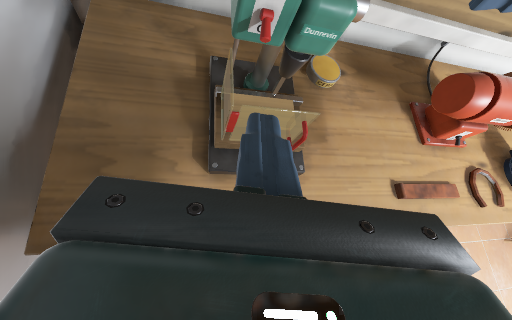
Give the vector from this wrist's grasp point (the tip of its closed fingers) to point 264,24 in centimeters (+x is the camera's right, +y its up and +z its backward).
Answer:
(0.5, 12.1, -8.0)

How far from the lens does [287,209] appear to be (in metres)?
0.065

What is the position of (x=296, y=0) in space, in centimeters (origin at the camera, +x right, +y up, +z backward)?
(4.2, 16.5, -22.5)

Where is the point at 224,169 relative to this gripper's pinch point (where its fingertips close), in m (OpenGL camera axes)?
(-0.070, -0.043, -0.302)

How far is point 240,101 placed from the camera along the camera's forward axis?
0.446 metres

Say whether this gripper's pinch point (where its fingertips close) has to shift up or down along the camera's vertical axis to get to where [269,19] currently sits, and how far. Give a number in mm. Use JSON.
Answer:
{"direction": "up", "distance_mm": 127}

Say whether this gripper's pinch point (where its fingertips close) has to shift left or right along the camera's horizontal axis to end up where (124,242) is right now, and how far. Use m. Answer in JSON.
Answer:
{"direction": "left", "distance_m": 0.035}

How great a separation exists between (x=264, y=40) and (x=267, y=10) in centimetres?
2.8

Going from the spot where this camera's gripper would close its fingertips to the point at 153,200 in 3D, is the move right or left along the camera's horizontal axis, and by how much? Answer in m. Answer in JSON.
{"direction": "left", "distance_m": 0.032}

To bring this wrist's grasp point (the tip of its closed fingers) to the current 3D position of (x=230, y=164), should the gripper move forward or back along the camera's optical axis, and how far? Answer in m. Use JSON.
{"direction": "forward", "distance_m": 0.309}

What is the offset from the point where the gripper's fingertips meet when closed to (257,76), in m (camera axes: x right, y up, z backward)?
(-0.001, 0.163, -0.335)

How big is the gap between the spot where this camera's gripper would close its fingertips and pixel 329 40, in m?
0.188

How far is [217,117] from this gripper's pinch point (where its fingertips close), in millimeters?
321

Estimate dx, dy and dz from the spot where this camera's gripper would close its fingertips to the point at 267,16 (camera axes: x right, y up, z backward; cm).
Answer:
(0.8, 12.9, -8.0)

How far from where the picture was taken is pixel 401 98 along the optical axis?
72.5 centimetres

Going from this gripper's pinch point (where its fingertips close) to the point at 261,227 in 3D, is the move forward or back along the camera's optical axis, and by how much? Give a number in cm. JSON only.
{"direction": "back", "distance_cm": 9.2}

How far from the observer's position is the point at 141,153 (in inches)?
17.64

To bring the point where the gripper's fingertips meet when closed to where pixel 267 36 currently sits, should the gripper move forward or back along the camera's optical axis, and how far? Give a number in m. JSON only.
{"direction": "forward", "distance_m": 0.081}
